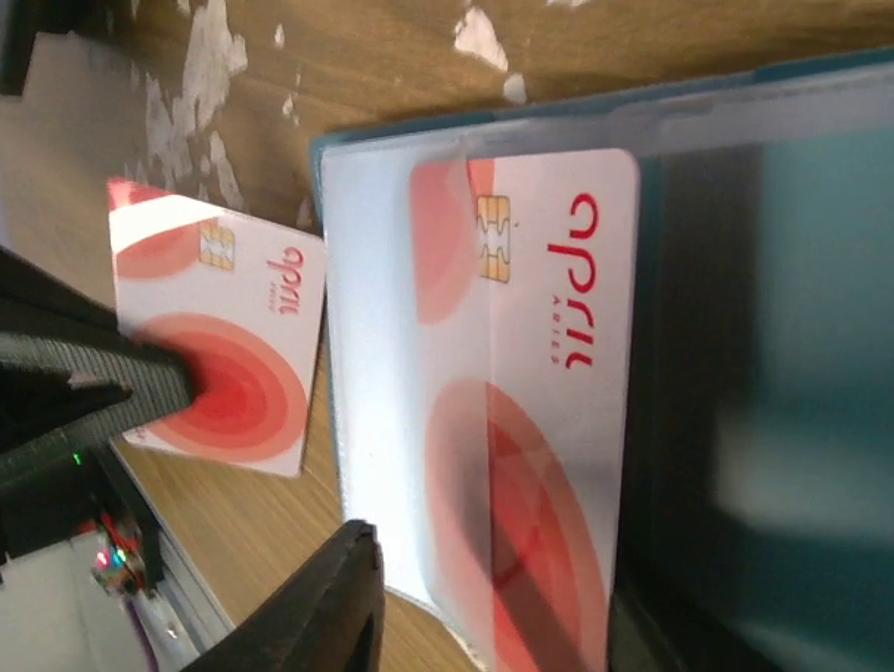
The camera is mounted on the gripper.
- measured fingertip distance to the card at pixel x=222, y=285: 97 millimeters
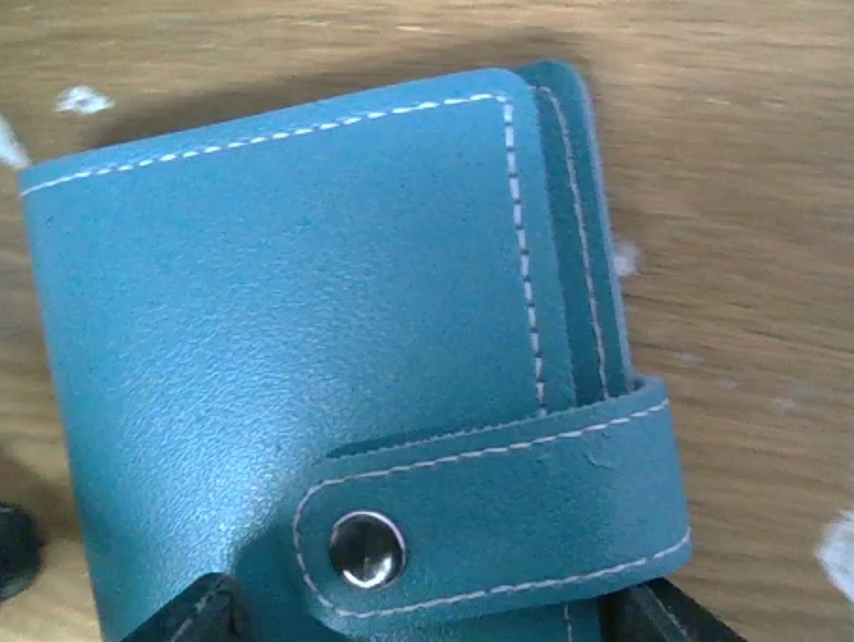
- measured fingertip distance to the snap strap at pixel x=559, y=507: 26 millimeters
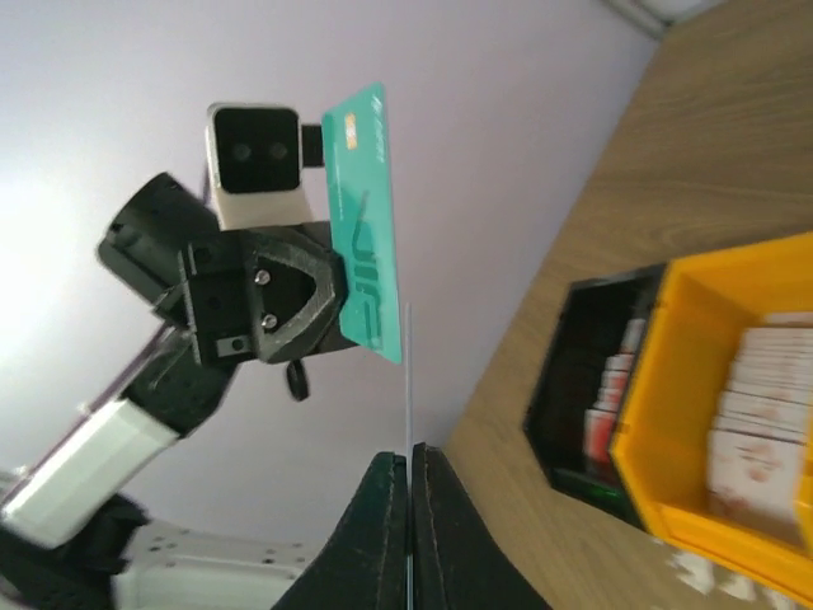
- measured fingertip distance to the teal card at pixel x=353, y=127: 112 millimeters
